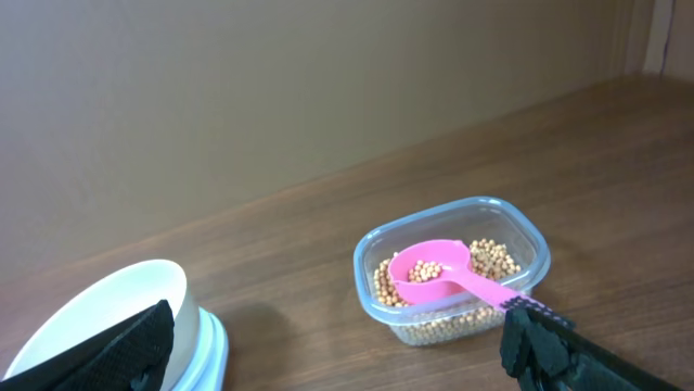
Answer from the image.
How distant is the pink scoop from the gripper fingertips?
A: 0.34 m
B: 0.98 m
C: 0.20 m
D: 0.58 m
C
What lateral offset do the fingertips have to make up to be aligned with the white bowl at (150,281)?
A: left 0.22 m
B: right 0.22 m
A
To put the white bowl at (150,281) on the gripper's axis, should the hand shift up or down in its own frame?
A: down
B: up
A
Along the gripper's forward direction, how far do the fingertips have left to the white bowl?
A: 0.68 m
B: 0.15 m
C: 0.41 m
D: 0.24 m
D
